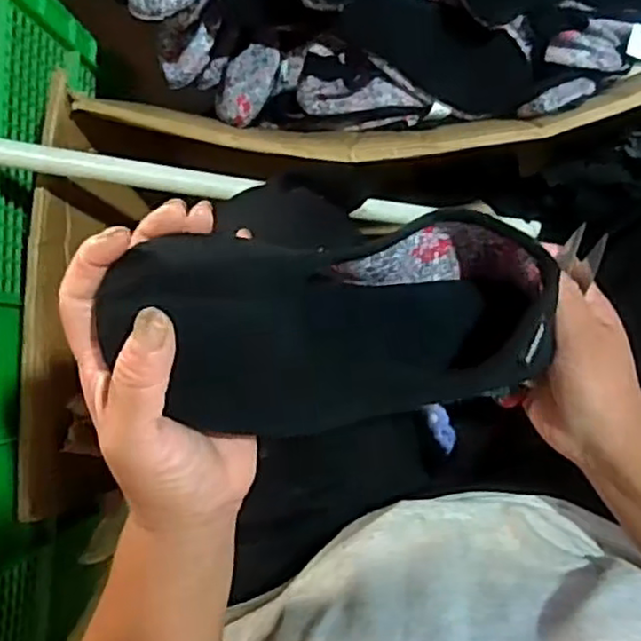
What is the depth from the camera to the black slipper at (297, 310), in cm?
34.2
